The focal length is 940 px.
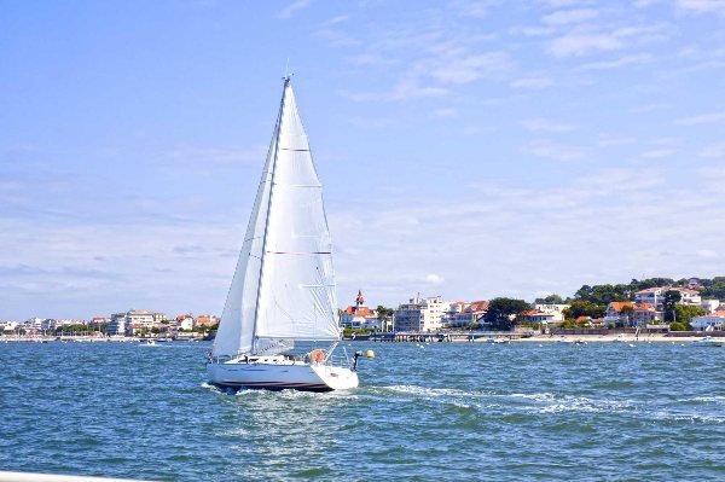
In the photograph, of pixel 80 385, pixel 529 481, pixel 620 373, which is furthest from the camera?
pixel 620 373

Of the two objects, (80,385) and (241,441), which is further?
(80,385)

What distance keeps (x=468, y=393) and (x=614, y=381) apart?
52.9ft

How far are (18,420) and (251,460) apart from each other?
14.3m

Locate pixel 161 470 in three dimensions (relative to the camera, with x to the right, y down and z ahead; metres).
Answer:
(-5.32, 6.07, 24.81)

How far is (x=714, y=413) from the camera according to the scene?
122 feet

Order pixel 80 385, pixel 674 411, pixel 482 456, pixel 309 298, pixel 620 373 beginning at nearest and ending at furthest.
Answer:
1. pixel 482 456
2. pixel 674 411
3. pixel 309 298
4. pixel 80 385
5. pixel 620 373

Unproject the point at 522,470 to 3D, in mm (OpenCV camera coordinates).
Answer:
(4183, 5998, 24516)

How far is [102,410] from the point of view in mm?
40438

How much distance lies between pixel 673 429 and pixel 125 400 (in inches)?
1011

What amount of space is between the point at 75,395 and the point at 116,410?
30.2 ft

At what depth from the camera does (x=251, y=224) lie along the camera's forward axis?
157ft

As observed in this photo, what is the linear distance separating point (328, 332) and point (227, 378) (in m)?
5.29

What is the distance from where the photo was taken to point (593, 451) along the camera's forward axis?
1088 inches

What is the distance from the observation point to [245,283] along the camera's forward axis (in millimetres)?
47312

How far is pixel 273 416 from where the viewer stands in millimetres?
36312

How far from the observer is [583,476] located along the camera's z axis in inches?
931

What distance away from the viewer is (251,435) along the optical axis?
3112 centimetres

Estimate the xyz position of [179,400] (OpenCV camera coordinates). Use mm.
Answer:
(-8609, 7501, 44125)

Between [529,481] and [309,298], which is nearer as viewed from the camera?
[529,481]

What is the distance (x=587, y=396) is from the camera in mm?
46000

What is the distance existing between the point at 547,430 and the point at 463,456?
606 cm

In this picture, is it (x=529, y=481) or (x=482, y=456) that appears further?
(x=482, y=456)
